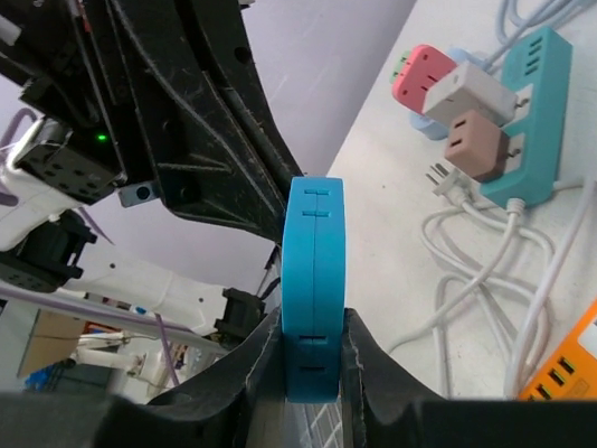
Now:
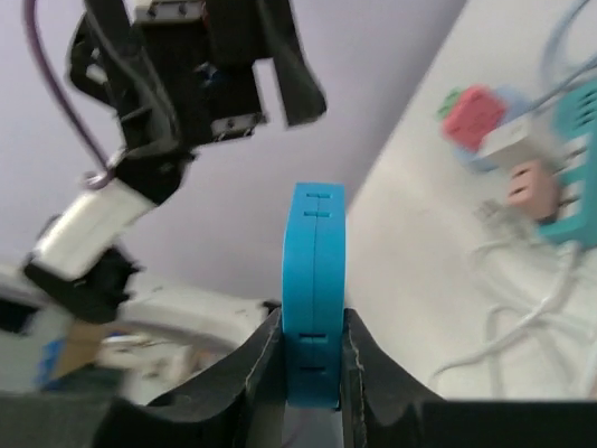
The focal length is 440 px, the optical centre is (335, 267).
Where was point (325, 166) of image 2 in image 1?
[293, 149]
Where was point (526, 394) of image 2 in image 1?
[469, 365]
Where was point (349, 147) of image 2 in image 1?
[317, 128]
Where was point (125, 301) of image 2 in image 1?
[70, 284]
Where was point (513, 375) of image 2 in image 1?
[460, 347]
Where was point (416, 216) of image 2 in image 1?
[376, 192]
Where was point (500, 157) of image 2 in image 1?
[439, 112]
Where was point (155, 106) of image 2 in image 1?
moved
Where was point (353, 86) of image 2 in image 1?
[318, 65]
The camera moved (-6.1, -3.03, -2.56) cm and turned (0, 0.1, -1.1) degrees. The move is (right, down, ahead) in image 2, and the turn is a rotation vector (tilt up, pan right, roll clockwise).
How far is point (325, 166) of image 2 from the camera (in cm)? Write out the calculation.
Match in image 1: (293, 149)
Lens distortion: small
With the camera's turn undone = (293, 149) rotated by (0, -0.1, 1.1) degrees = (294, 148)
Parallax in x = 294 - 325 = -31 px
Pixels from centre = 294 - 335 = -41 px
Depth = (focal length * move right - pixels from centre * move ahead) / parallax = (440 * (-6.1) - (-41) * (-2.56)) / (-31) = (-2684 - 104.96) / (-31) = -2788.96 / (-31) = 90.0 cm
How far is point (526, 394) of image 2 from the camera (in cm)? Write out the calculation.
Match in image 1: (469, 365)
Lens distortion: small
With the camera's turn undone = (469, 365) rotated by (0, -0.1, 1.1) degrees = (466, 367)
Parallax in x = 466 - 526 = -60 px
Pixels from centre = 466 - 335 = 131 px
Depth = (focal length * move right - pixels from centre * move ahead) / parallax = (440 * (-6.1) - 131 * (-2.56)) / (-60) = (-2684 - (-335.36)) / (-60) = -2348.64 / (-60) = 39.1 cm
